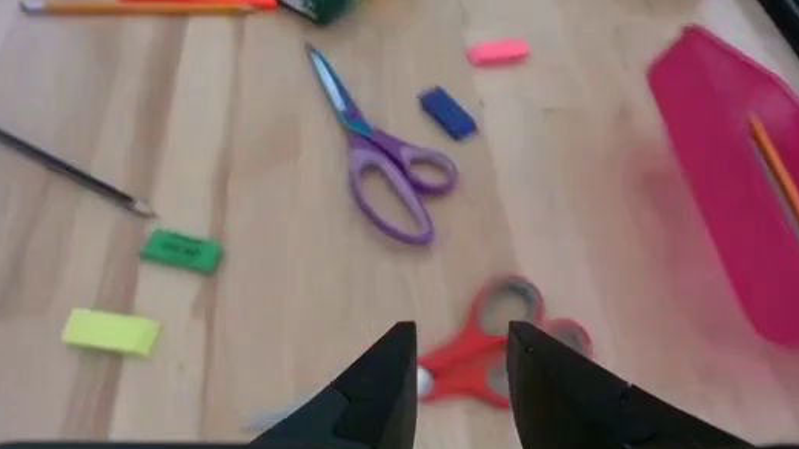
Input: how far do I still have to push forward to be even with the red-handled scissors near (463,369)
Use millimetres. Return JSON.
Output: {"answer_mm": 139}
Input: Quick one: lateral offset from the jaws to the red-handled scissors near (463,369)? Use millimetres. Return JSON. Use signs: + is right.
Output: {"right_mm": 18}
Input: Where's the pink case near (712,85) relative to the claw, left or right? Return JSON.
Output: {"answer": "right"}
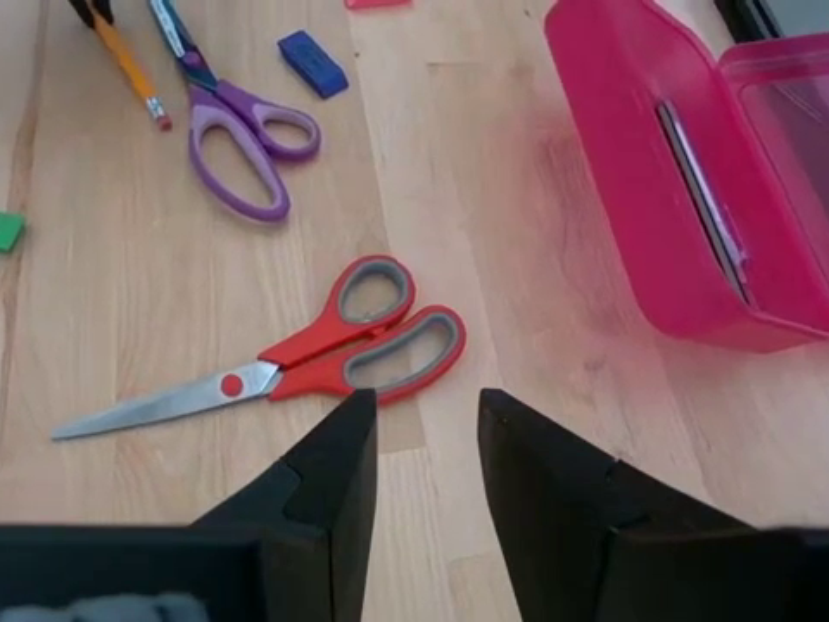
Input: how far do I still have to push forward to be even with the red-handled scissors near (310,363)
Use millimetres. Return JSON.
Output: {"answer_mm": 145}
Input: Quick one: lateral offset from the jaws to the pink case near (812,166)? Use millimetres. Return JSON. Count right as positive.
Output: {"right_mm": 283}
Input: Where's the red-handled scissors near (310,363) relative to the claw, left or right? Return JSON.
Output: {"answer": "left"}
